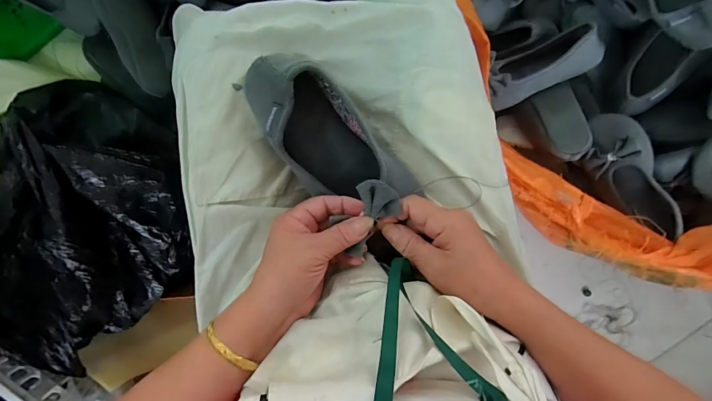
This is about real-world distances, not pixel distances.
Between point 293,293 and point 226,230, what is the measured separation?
0.117 meters

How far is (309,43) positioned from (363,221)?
0.196 meters

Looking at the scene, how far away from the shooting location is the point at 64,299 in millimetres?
513

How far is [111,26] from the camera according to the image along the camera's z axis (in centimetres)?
59.6

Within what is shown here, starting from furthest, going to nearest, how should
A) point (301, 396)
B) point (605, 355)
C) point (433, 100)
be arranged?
1. point (433, 100)
2. point (605, 355)
3. point (301, 396)

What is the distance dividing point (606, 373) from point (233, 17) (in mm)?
445

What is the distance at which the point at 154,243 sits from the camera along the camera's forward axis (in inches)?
22.65

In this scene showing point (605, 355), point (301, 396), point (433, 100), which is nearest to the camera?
point (301, 396)

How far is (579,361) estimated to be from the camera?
28.4cm

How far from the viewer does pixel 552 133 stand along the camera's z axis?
0.581 metres

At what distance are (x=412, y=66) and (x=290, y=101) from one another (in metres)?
0.130

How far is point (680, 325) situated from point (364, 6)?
3.446ft

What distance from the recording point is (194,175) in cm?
34.9

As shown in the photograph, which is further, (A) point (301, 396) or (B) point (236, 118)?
(B) point (236, 118)

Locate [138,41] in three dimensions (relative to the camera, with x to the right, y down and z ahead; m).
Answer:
(-0.403, -0.294, 0.621)

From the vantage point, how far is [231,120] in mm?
346

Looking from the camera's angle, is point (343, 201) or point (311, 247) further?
point (343, 201)

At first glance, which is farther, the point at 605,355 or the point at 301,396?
the point at 605,355

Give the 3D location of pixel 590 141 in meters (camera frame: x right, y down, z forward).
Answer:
(0.365, -0.093, 0.567)

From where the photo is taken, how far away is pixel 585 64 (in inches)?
23.20

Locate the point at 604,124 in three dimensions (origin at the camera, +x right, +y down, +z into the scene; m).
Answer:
(0.404, -0.126, 0.594)

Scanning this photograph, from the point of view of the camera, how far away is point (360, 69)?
1.203ft

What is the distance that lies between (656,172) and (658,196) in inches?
2.02
